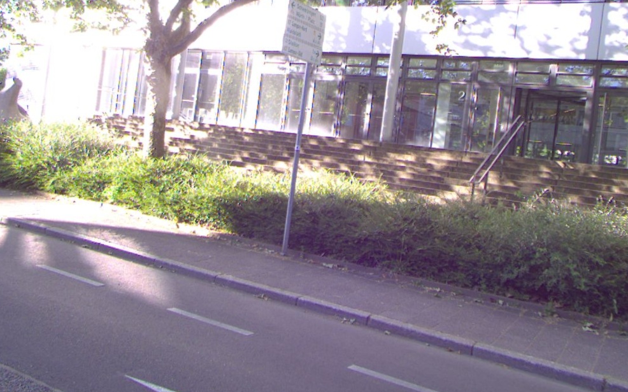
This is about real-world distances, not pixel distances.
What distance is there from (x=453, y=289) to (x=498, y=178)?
7.80 m

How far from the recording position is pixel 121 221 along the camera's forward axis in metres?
10.5

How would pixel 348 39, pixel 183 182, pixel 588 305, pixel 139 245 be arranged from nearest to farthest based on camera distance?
pixel 588 305
pixel 139 245
pixel 183 182
pixel 348 39

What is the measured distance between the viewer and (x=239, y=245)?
9.74 metres

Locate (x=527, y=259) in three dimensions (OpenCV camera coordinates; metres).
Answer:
(2.63, 0.75, 7.94)

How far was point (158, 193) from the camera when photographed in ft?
35.6

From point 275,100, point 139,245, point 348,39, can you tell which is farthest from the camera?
point 275,100

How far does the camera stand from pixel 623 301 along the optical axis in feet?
24.3

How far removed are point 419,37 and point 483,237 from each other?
14548 millimetres

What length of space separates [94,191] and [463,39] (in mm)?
14204

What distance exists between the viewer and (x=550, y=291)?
7640mm

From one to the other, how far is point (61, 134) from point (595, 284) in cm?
1036

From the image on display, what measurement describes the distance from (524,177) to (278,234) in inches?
320

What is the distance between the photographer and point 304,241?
31.0ft

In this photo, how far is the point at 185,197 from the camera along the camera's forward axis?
1048 centimetres

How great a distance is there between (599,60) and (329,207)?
13509 mm

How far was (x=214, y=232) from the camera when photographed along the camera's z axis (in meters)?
10.2

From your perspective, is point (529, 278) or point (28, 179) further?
point (28, 179)

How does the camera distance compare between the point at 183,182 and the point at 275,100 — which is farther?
the point at 275,100

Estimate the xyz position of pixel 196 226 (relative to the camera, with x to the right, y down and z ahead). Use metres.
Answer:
(-1.96, 0.49, 10.44)

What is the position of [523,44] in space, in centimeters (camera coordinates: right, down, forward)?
(673, -473, 2032)

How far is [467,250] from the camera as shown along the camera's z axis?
28.0 ft

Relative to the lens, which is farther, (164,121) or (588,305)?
(164,121)
